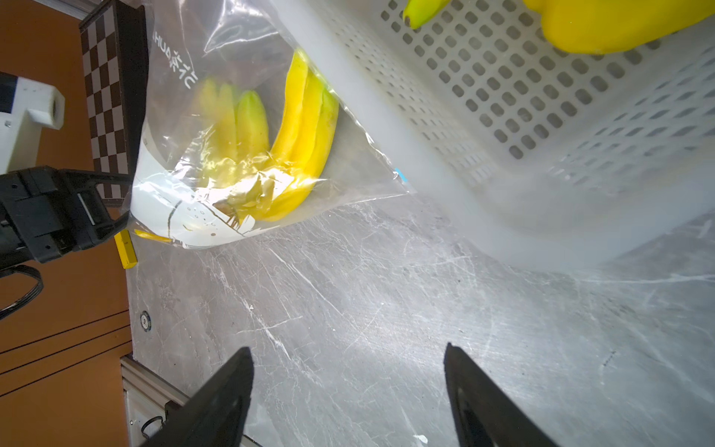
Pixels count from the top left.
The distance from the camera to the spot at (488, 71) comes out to 7.6 in.
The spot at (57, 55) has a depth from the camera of 19.4 in.
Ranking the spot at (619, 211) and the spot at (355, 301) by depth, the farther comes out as the spot at (355, 301).
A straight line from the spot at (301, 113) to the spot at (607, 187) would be 8.0 in long.
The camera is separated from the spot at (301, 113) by 8.6 in.
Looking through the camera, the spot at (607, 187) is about 4.1 in away.
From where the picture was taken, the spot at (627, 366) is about 6.8 in away.
